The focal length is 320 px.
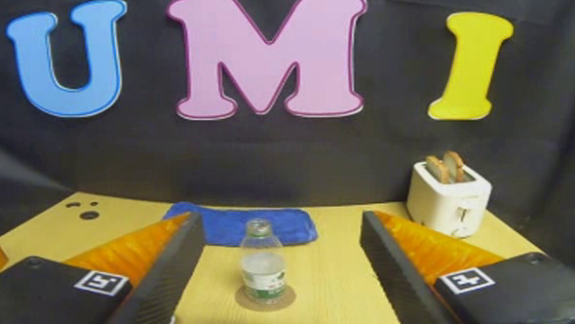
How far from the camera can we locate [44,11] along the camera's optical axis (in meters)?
0.430

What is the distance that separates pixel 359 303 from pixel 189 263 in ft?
1.347

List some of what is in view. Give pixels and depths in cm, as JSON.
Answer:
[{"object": "round coaster", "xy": [275, 305], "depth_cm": 45.3}]

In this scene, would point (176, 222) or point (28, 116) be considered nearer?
point (176, 222)

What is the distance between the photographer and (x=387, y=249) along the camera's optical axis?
11.4cm

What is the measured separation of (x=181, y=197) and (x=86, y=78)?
0.378 meters

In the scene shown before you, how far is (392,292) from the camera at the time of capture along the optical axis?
0.345 feet

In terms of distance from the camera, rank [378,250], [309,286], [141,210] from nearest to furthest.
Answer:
[378,250] → [309,286] → [141,210]

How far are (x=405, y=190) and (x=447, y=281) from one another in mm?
690

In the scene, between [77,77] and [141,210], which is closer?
[77,77]

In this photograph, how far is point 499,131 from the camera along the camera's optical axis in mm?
649

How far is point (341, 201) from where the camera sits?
28.78 inches

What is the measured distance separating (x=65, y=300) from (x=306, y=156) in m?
0.615

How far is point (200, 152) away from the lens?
649mm

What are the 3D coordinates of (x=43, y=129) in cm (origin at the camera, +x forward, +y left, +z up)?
(56.7, 57.7, 5.5)

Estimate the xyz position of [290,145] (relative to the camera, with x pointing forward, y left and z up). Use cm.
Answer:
(65.1, -0.7, 3.8)

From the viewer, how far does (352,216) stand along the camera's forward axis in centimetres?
71.5

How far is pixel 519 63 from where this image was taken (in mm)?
567
